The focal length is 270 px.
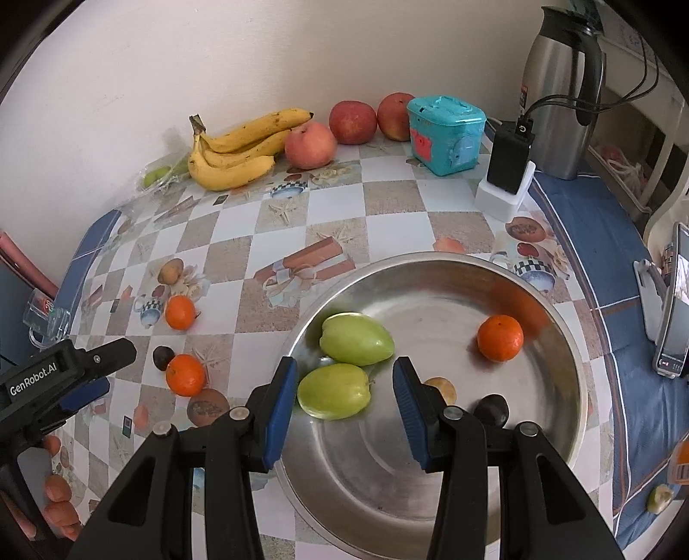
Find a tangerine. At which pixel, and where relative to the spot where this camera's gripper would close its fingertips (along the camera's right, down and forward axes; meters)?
[500,337], offset (0.110, -0.007, 0.033)

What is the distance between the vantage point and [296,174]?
13.45 inches

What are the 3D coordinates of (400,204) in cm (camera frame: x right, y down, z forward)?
(6.3, -10.1, 27.5)

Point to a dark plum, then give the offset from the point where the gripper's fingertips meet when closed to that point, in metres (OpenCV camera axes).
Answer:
[491,409], offset (0.099, 0.040, 0.017)

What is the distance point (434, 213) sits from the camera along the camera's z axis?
26.1 cm

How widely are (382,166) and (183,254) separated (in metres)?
0.291

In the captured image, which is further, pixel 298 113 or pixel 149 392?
pixel 298 113

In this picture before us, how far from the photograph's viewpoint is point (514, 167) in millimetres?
194

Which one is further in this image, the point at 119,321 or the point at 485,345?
the point at 119,321

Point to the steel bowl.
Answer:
(560, 328)

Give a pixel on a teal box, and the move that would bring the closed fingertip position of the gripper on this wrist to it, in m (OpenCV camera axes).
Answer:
(446, 134), offset (0.112, -0.215, 0.106)

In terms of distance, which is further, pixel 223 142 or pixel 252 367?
pixel 223 142

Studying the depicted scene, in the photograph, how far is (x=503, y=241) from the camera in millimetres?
230

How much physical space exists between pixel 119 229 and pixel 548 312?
721 millimetres

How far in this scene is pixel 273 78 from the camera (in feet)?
1.054

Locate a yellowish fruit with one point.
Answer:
(444, 388)

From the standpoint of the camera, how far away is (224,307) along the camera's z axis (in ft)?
0.833

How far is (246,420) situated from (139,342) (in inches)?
11.41

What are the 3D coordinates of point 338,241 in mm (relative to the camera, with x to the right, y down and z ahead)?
(-5, -55, 264)

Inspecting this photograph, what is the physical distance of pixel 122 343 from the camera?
0.139 m

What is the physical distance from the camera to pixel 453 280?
202 millimetres

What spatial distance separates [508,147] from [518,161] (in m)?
0.017
